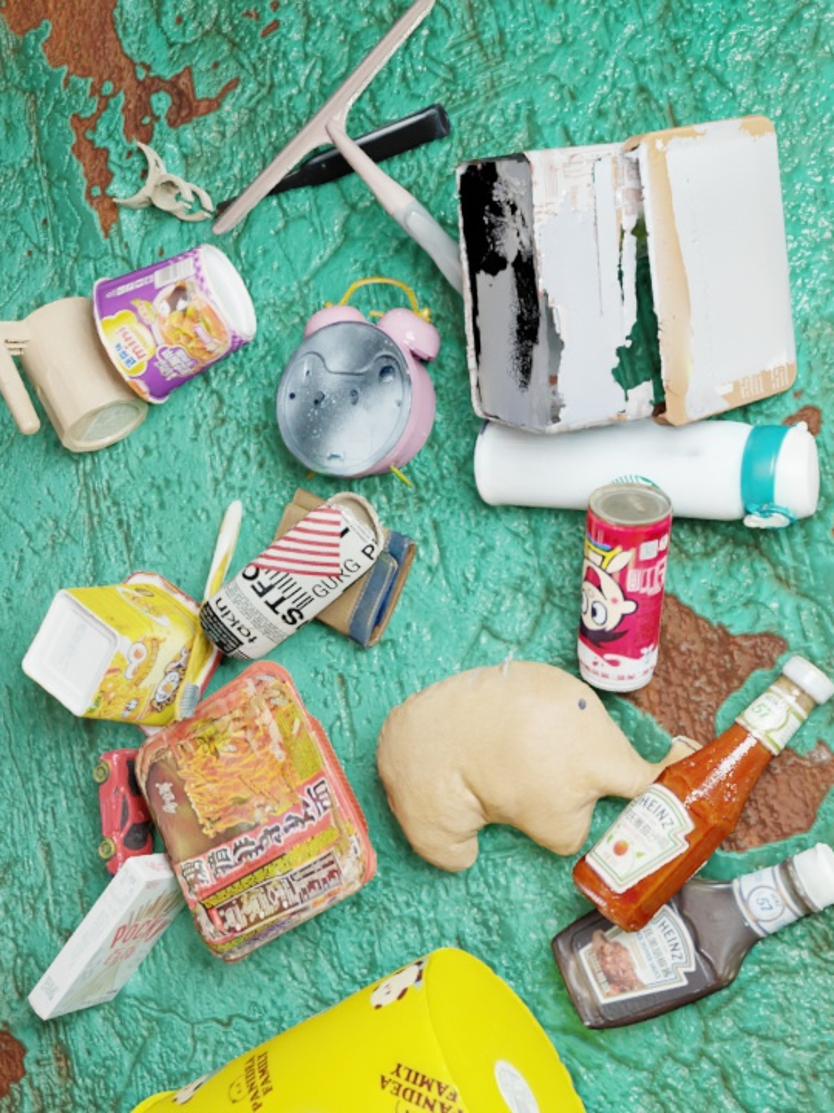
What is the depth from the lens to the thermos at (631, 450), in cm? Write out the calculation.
Edge pixels: (473, 465), (820, 478)
Physical size parallel to the image plane ~ 23.2 cm
Size in the image = sqrt((820 - 473)**2 + (478 - 465)**2) = 347 px
Focal length ~ 1420 px
Depth = focal length * physical size / size in the image = 1420 * 23.2 / 347 = 94.9 cm
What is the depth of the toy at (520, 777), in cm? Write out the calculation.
Edge pixels: (376, 747), (700, 747)
Physical size parallel to the image plane ~ 22.3 cm
Size in the image = 700 - 376 = 324 px
Depth = focal length * physical size / size in the image = 1420 * 22.3 / 324 = 97.7 cm
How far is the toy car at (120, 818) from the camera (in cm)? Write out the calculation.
Edge pixels: (107, 752), (115, 874)
Physical size parallel to the image plane ~ 10.1 cm
Size in the image = sqrt((115 - 107)**2 + (874 - 752)**2) = 122 px
Depth = focal length * physical size / size in the image = 1420 * 10.1 / 122 = 117.6 cm
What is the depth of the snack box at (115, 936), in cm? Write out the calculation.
Edge pixels: (164, 854), (43, 1019)
Physical size parallel to the image plane ~ 16.3 cm
Size in the image = sqrt((164 - 43)**2 + (1019 - 854)**2) = 205 px
Depth = focal length * physical size / size in the image = 1420 * 16.3 / 205 = 112.9 cm
